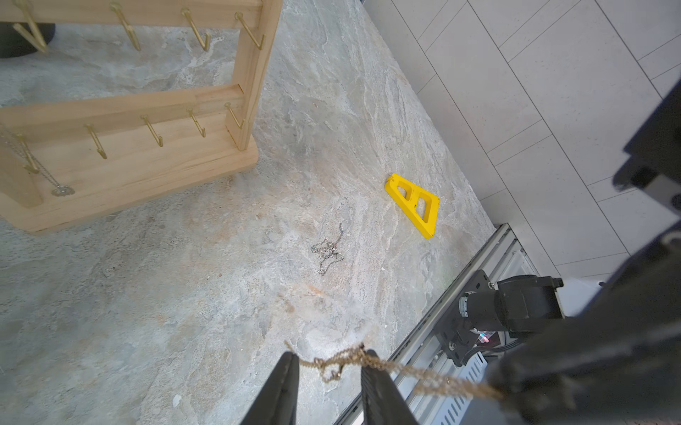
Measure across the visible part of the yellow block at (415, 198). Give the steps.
True size: about 12.1 cm
Opposite edges: (395, 173), (436, 223)
Apparent size = sqrt((436 - 395)^2 + (223 - 173)^2) = 65 px
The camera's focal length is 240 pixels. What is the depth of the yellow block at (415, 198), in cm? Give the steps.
Depth = focal length * true size / apparent size = 240 * 12.1 / 65 = 44.7 cm
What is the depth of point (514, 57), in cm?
49.5
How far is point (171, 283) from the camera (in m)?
0.25
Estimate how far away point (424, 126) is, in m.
0.59
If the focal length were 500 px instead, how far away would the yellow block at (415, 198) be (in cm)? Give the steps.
Depth = focal length * true size / apparent size = 500 * 12.1 / 65 = 93.1 cm
